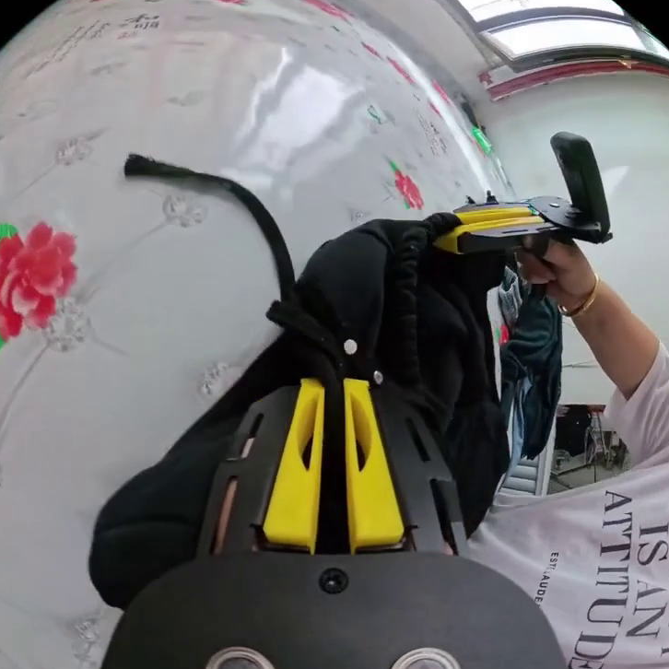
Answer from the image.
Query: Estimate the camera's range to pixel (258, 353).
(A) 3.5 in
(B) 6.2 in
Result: B
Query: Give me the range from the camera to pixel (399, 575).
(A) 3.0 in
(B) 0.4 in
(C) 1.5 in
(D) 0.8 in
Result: C
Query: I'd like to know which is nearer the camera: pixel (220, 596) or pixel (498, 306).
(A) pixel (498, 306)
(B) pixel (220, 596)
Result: B
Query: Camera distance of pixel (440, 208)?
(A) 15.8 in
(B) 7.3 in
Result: A
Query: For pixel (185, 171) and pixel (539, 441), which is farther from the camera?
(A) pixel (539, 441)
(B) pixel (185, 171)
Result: A
